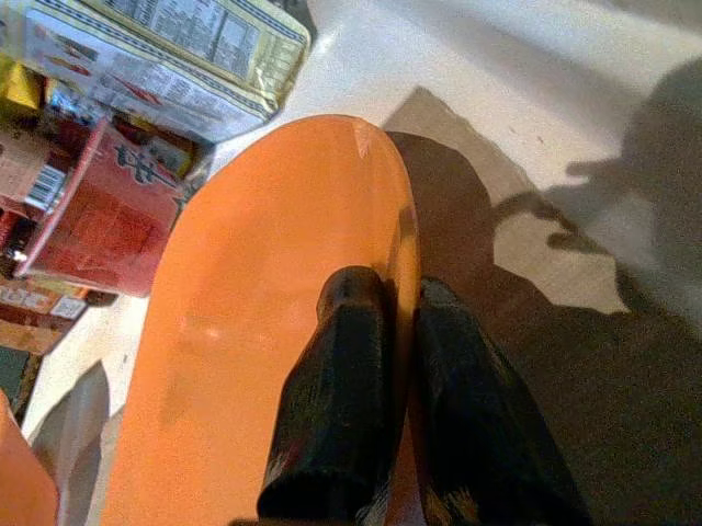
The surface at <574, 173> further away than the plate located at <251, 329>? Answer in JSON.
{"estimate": false}

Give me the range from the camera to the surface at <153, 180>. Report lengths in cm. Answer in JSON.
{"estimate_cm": 30.5}

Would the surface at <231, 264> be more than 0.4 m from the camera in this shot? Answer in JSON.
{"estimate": false}

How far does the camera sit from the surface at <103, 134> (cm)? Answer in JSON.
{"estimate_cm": 28.4}

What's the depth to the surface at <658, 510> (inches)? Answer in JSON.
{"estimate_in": 3.3}

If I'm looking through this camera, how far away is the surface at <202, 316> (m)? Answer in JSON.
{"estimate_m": 0.217}

